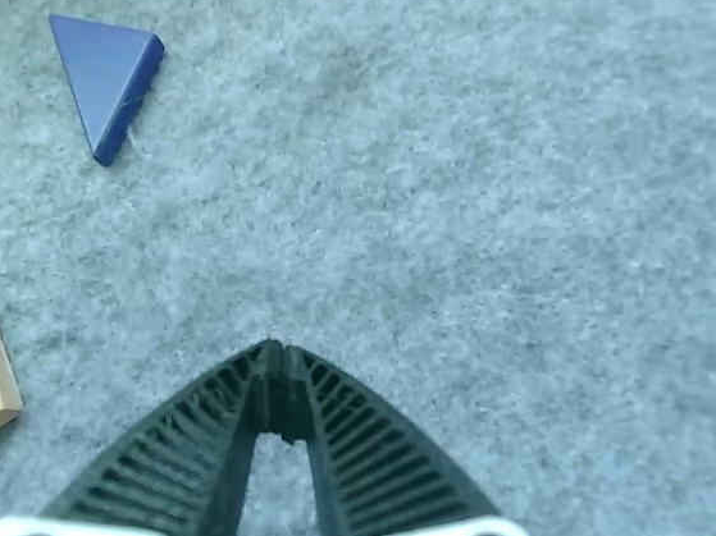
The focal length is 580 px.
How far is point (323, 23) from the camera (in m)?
0.19
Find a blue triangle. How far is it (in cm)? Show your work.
Position in the image: (110, 62)
Endpoints: (72, 92), (158, 64)
Apparent size = sqrt((158 - 72)^2 + (92 - 64)^2) = 90 px
True size ≈ 3.0 cm
Depth = focal length * true size / apparent size = 580 * 3.0 / 90 = 19.3 cm
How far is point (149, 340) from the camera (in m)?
0.17
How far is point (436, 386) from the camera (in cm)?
14.6
